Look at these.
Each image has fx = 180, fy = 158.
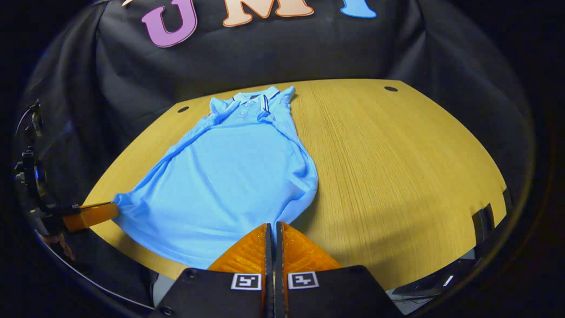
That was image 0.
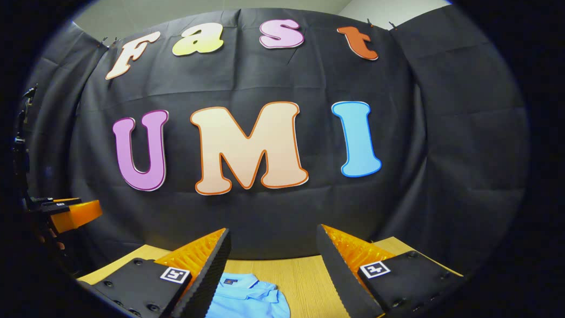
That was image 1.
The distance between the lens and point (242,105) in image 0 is 51.1 centimetres.
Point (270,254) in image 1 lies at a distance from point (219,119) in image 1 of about 55.5 centimetres.
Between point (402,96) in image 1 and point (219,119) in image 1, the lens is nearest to point (219,119) in image 1.
